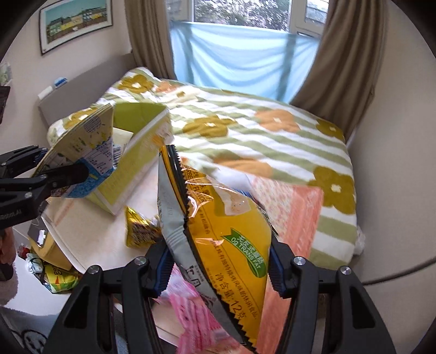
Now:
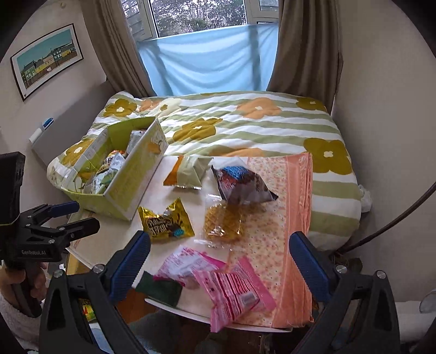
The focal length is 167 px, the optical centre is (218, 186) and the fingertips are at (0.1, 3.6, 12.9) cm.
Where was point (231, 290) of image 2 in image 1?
[205, 324]
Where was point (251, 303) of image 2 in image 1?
[222, 339]
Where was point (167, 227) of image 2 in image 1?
[152, 237]
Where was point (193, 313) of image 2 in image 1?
[163, 329]
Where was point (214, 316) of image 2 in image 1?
[182, 343]
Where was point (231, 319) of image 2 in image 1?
[199, 350]
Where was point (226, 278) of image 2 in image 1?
[202, 311]
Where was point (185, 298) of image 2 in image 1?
[156, 314]
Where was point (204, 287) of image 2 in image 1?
[178, 313]
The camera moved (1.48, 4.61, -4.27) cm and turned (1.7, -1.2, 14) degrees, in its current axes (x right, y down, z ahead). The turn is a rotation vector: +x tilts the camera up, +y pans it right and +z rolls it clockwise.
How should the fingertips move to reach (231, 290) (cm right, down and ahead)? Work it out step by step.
Match in image 1: (205, 324)
Lens distortion: too large to triangulate
Depth by eye ≈ 21.3 cm
Right of the camera ≈ 1.9 cm
Down from the camera ≈ 15.5 cm
From the fingertips = (right, down, depth) - fingertips = (1.9, 15.5, 21.3) - (0.1, 3.6, 12.9) = (1.8, 11.9, 8.4) cm
Between the fingers? no
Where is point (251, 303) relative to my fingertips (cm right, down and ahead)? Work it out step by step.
Match in image 1: (222, 339)
Lens distortion: too large to triangulate
Depth by eye ≈ 20.6 cm
Right of the camera ≈ 5.1 cm
Down from the camera ≈ 18.1 cm
From the fingertips = (right, down, depth) - fingertips = (5.1, 18.1, 20.6) - (0.1, 3.6, 12.9) = (5.0, 14.5, 7.7) cm
Between the fingers? no
